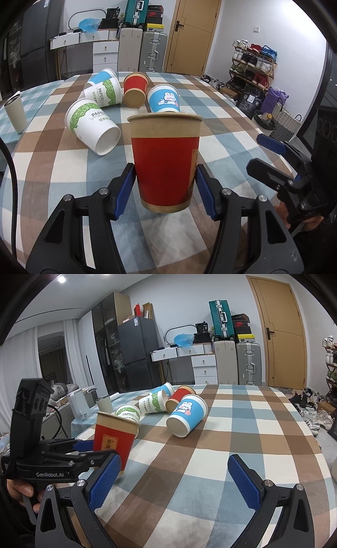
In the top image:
Question: teleop here, will the red cup at (165, 162) fit between the pads at 0.09 m open? Return a boolean.
Answer: True

Question: Judging from the image, how far is the red cup at (165, 162) from the blue bunny cup at (164, 98) (metres)?
Answer: 0.205 m.

